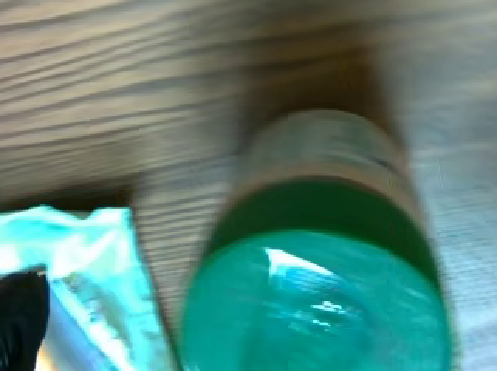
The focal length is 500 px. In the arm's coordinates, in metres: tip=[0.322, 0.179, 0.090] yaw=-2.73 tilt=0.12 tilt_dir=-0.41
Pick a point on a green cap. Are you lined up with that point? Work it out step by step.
Green cap: at (316, 291)
Where the gripper would land: (284, 288)
Error right in the image ≈ 0.007 m
Error up in the image ≈ 0.000 m
Image right, in the arm's axes = (cos(yaw), sin(yaw)) = (cos(-2.73), sin(-2.73)) = (-0.916, -0.400)
Image up, in the arm's axes = (-sin(yaw), cos(yaw)) = (0.400, -0.916)
Move = error right · image right + error up · image up = 0.007 · (-0.916, -0.400) + 0.000 · (0.400, -0.916) = (-0.006, -0.003) m
New position = tip + move = (0.322, 0.179) + (-0.006, -0.003) = (0.316, 0.176) m
Length of the move = √((-0.006)² + (-0.003)²) = 0.007 m
Lined up (within 0.02 m)? 0.007 < 0.02, so yes
